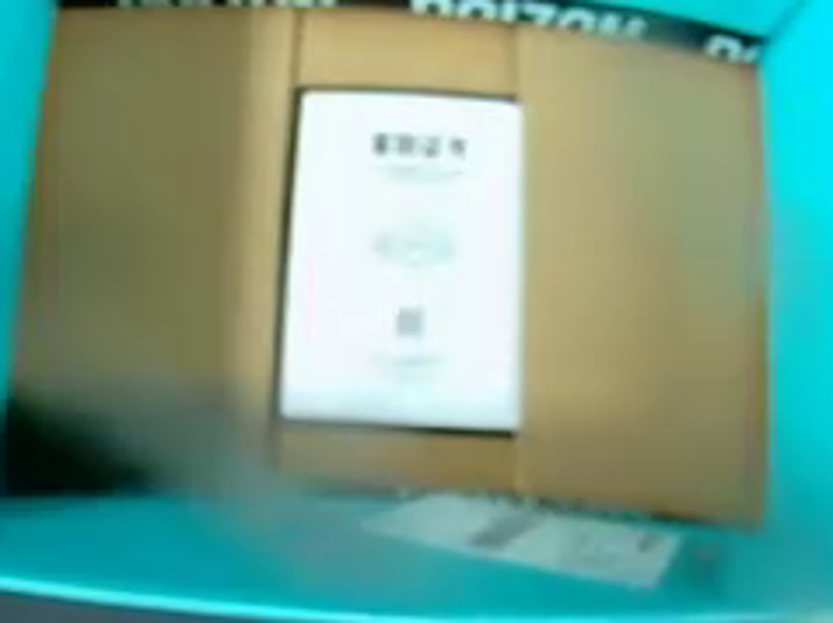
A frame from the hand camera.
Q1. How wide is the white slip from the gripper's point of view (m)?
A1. 0.112 m

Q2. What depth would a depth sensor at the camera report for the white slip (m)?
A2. 0.348 m

